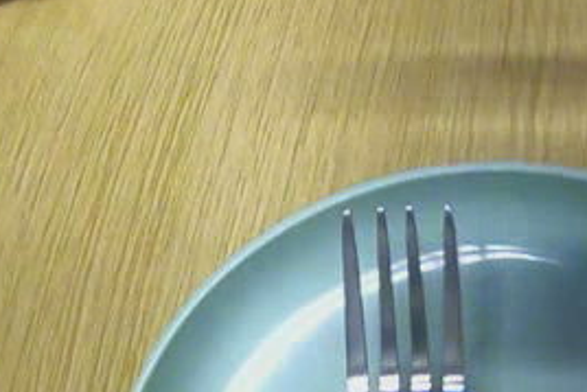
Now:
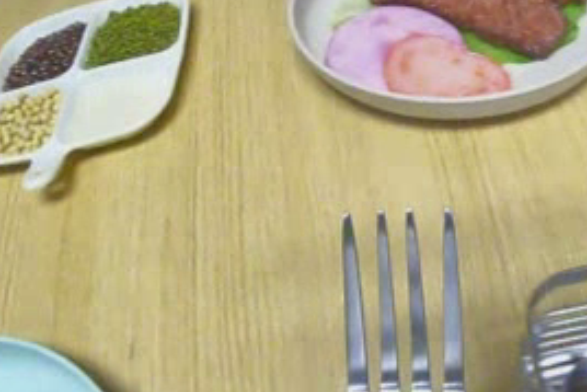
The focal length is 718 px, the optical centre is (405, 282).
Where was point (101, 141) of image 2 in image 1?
out of view
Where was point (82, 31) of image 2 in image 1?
out of view
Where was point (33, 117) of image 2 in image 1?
out of view
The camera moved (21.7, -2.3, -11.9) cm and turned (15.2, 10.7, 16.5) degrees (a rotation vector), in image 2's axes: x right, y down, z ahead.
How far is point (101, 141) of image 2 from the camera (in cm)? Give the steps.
In image 1: out of view, so can't triangulate
Depth ≈ 40.5 cm
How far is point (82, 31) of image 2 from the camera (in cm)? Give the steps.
In image 1: out of view, so can't triangulate
Depth ≈ 47.2 cm
